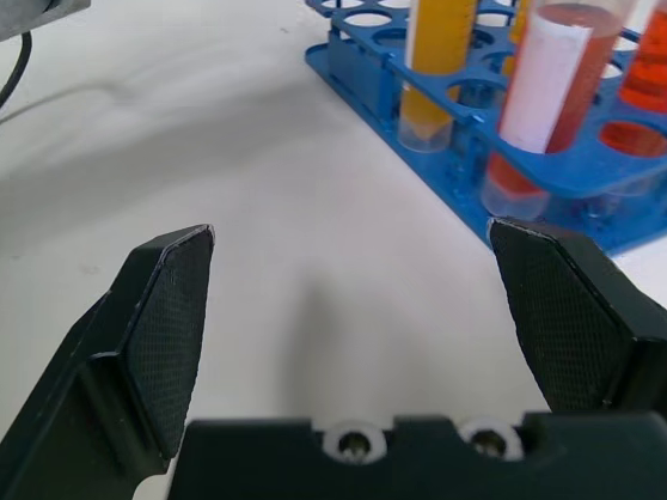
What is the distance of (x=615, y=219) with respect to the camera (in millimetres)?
198

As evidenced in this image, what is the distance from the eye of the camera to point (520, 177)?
0.601 ft

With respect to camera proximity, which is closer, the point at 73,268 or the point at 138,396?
the point at 138,396

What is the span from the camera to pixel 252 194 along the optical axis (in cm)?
22.1

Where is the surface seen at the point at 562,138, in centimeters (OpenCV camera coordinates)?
(7.9, -3.9, 16.5)

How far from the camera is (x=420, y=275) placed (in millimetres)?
185

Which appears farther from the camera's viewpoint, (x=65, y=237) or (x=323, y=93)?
(x=323, y=93)

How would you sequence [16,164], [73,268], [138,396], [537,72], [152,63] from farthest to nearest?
[152,63]
[16,164]
[73,268]
[537,72]
[138,396]

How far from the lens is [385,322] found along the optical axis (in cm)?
16.8

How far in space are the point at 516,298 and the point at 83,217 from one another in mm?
193

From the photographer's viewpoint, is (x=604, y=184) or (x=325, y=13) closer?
(x=604, y=184)

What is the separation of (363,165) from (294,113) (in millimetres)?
66

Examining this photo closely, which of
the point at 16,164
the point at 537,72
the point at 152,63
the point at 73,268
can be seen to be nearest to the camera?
the point at 537,72

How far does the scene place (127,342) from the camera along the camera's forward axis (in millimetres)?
62

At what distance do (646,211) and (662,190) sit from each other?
13 millimetres

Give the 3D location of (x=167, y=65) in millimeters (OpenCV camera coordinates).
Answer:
(-117, -131, 323)

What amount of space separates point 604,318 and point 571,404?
0.016 meters

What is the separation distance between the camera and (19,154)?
0.813ft

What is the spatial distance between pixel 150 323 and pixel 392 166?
0.187 meters

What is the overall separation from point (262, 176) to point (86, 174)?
0.302 ft

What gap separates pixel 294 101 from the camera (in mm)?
287

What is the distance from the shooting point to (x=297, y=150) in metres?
0.249

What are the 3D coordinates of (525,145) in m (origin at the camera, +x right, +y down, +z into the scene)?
(0.068, -0.037, 0.169)
